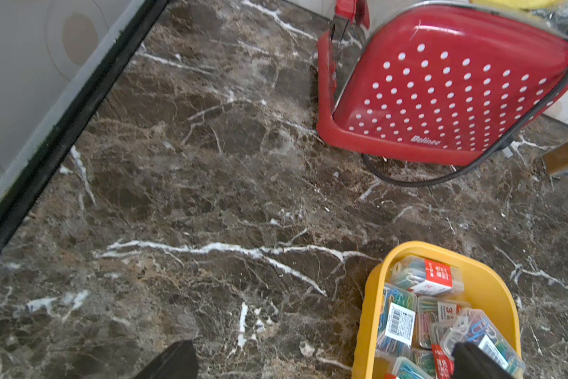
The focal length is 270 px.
(1) State the distance between the gripper fingertips and the yellow tray located at (488, 295). Give it in inches.
Solution: Estimated at 11.4 inches.
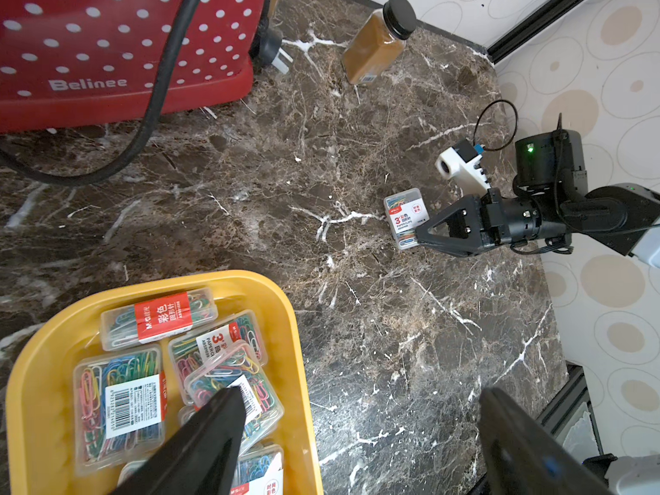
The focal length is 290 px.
(2) State the distance between the gripper fingertips and the yellow tray located at (66, 342). Give it in inches.
Solution: Estimated at 8.0 inches.
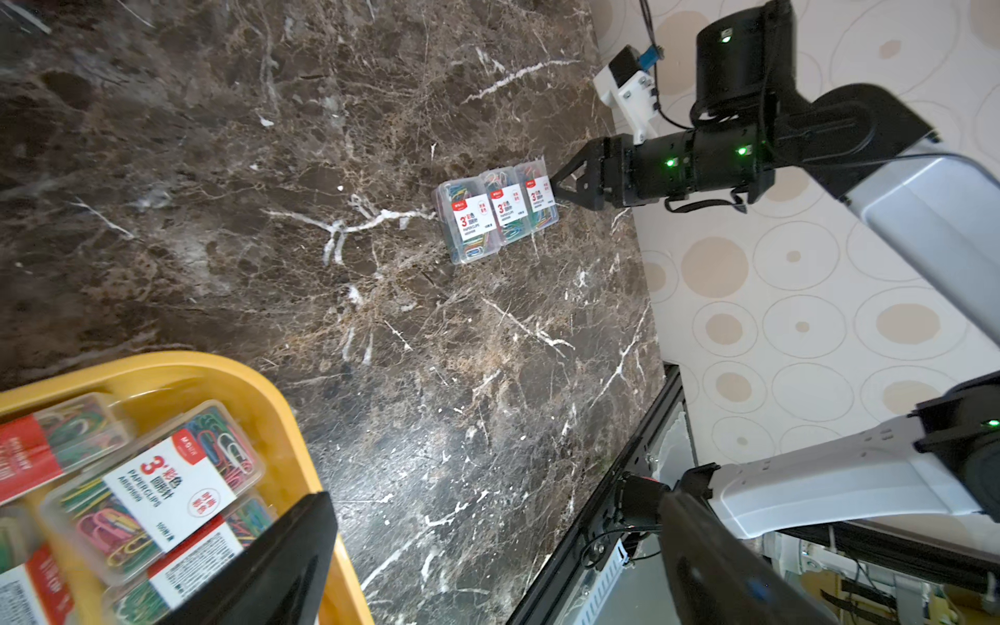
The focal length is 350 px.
(3) State the distance between the gripper fingertips and the yellow tray located at (168, 391). Give it in inches.
Solution: Estimated at 7.8 inches.
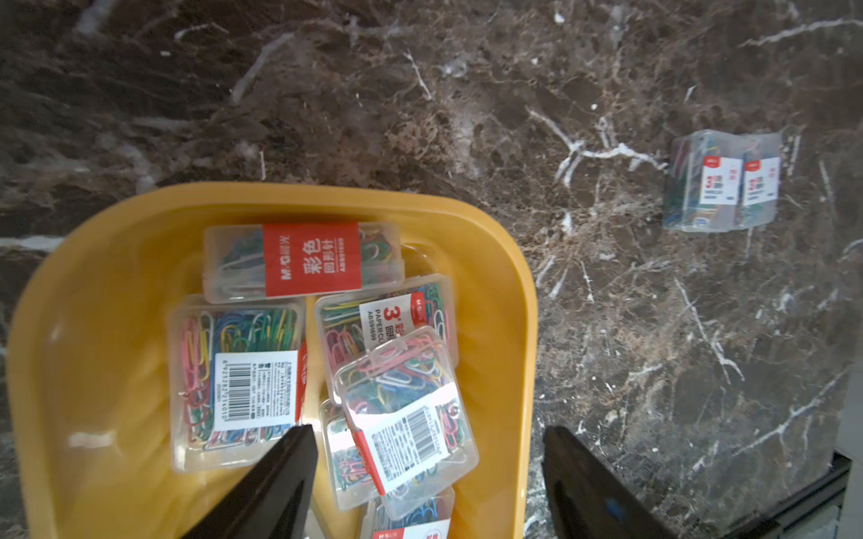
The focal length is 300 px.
(4) State the distance between the gripper fingertips and the yellow tray located at (85, 364). Give it in inches.
Solution: Estimated at 4.1 inches.
